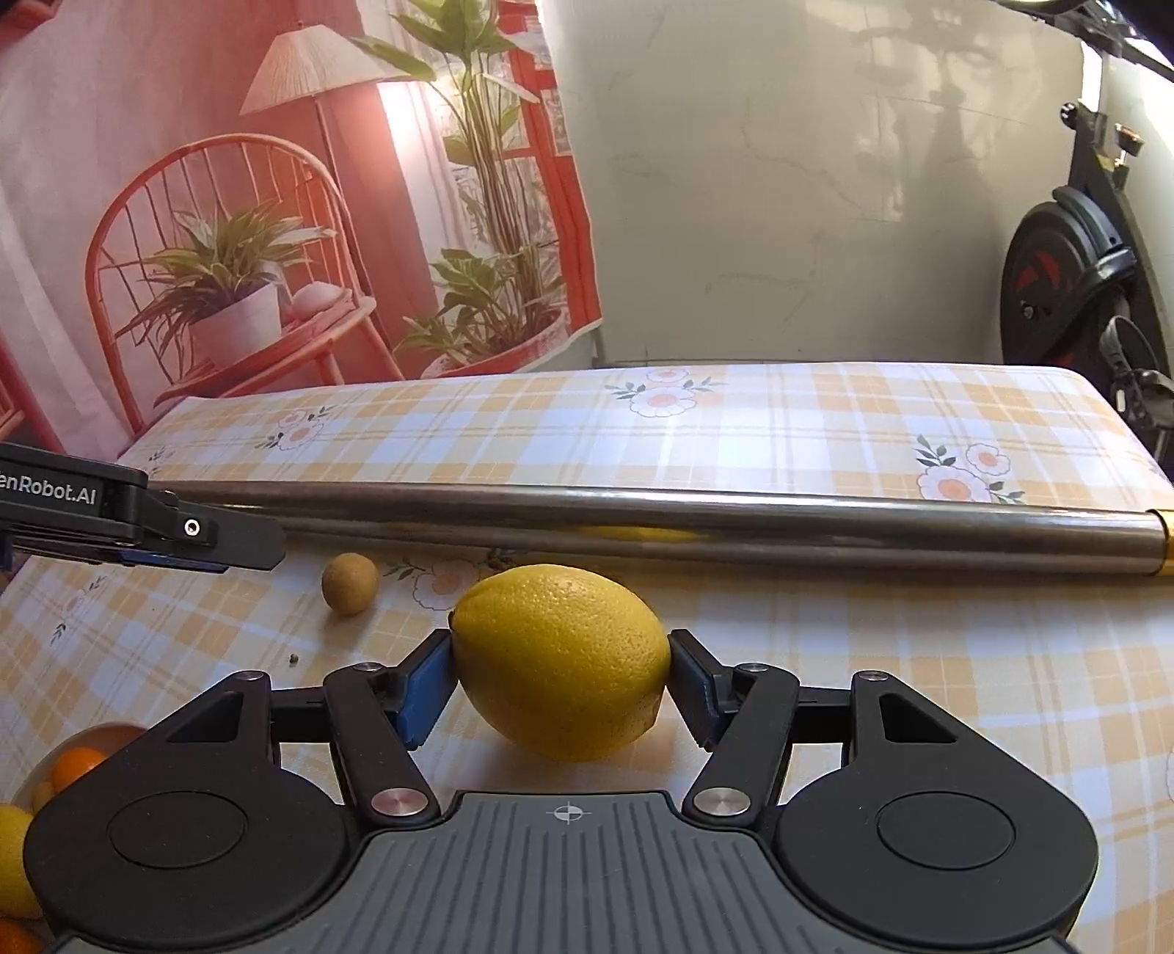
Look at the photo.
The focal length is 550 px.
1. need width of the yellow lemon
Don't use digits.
five centimetres
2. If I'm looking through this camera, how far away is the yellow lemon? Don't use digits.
eleven centimetres
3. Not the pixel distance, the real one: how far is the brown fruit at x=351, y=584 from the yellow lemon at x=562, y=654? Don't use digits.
fourteen centimetres
